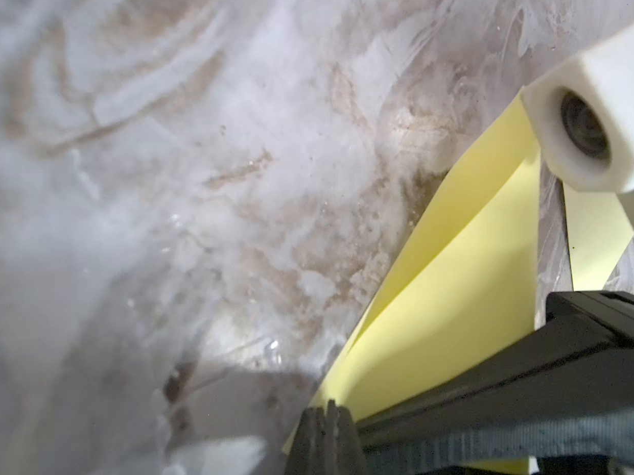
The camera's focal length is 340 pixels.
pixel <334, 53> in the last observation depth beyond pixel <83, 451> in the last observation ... 2.8 cm
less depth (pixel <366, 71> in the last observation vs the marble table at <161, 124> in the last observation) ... The marble table at <161, 124> in the last observation
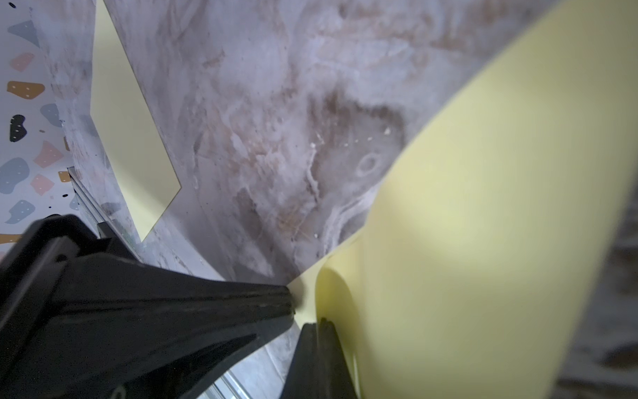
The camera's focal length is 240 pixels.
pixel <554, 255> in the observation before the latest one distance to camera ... 19.1 cm
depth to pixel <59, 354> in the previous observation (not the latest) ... 6.5 cm
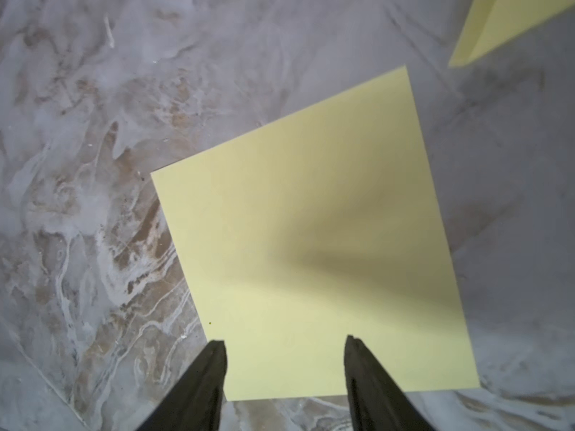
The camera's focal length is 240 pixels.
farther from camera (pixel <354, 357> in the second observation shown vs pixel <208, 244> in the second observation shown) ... Pixel <208, 244> in the second observation shown
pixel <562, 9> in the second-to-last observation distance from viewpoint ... 4.2 cm
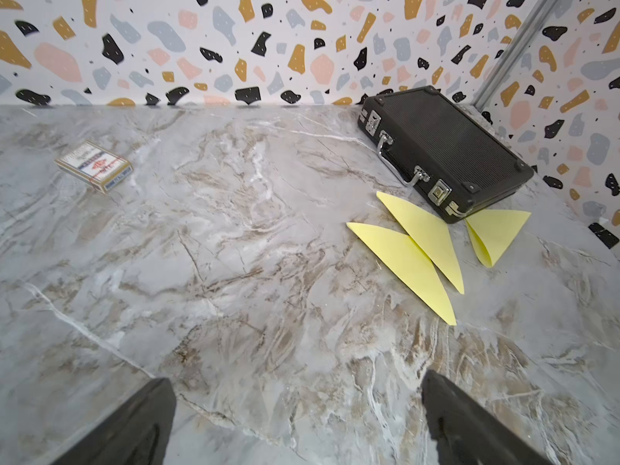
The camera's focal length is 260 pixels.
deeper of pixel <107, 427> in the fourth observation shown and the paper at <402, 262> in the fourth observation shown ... The paper at <402, 262> in the fourth observation shown
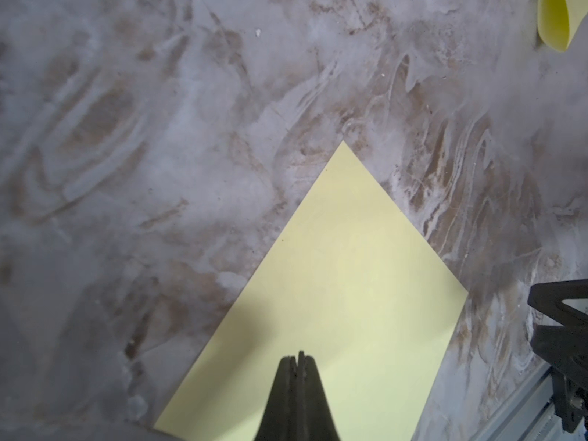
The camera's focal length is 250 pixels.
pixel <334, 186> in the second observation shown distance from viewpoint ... 8.1 cm
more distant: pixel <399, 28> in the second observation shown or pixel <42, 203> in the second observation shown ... Pixel <42, 203> in the second observation shown
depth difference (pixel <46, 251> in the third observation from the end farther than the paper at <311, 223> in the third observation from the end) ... 5.8 cm
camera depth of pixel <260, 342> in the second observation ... 10.1 cm
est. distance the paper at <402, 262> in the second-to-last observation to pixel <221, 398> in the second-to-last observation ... 30.3 cm
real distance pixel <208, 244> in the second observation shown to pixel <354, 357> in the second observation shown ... 11.1 cm
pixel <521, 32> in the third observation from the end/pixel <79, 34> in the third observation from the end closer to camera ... Pixel <521, 32> in the third observation from the end
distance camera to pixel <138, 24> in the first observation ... 6.9 cm
